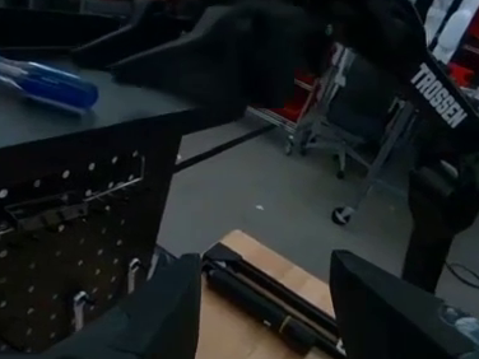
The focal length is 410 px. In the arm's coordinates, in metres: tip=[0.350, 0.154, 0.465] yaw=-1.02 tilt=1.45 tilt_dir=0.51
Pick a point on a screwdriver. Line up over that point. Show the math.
Screwdriver: at (33, 79)
Spot straight below the gripper: below the image
Offset right in the image ≈ -0.157 m
Offset up in the image ≈ 0.245 m
Image right, in the arm's axes = (cos(yaw), sin(yaw)) = (cos(-1.02), sin(-1.02)) = (0.523, -0.852)
Image up, in the arm's axes = (-sin(yaw), cos(yaw)) = (0.852, 0.523)
Move = offset right × image right + offset up × image up = -0.157 × (0.523, -0.852) + 0.245 × (0.852, 0.523) = (0.127, 0.262) m
Target = tip + move = (0.350, 0.154) + (0.127, 0.262) = (0.477, 0.416) m
Length of the move = √(0.127² + 0.262²) = 0.291 m
Already lined up (within 0.02 m)? 0.291 ≥ 0.02, so no
